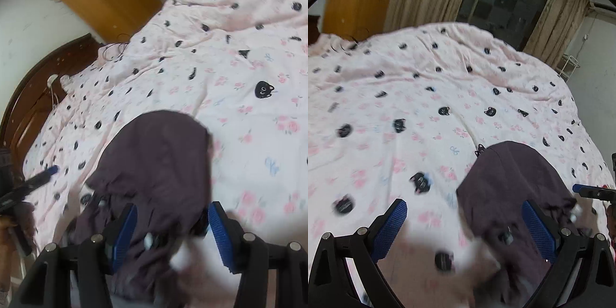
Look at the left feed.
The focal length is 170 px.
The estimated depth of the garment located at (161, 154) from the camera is 203 millimeters.
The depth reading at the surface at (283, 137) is 130 millimeters.
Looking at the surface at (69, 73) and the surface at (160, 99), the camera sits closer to the surface at (160, 99).
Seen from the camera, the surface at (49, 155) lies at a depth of 752 millimeters.
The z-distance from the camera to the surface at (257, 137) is 150 millimeters.
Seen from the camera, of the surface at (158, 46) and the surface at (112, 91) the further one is the surface at (112, 91).
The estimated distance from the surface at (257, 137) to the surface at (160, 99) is 232 millimeters.
